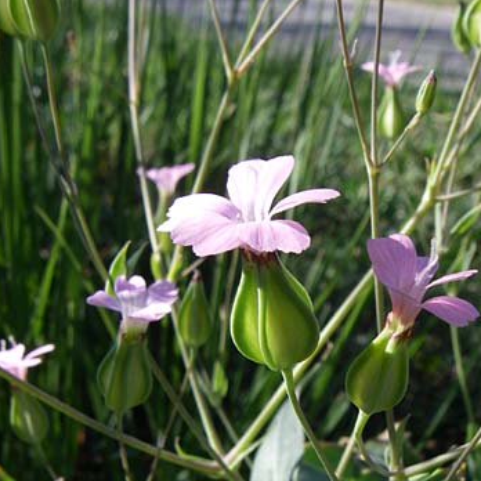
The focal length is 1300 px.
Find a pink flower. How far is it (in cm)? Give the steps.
Position in the image: (243, 212)
Edges: (158, 228), (336, 191)
Size in pixels = √((336 - 158)² + (228 - 191)²) = 182 px
Physical size ≈ 1.8 cm
Depth = focal length × physical size / size in pixels = 1300 × 1.8 / 182 = 12.9 cm
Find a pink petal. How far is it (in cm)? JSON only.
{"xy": [274, 237], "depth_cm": 12.6}
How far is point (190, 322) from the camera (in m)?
0.166
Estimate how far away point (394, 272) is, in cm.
13.4
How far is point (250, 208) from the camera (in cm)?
13.5
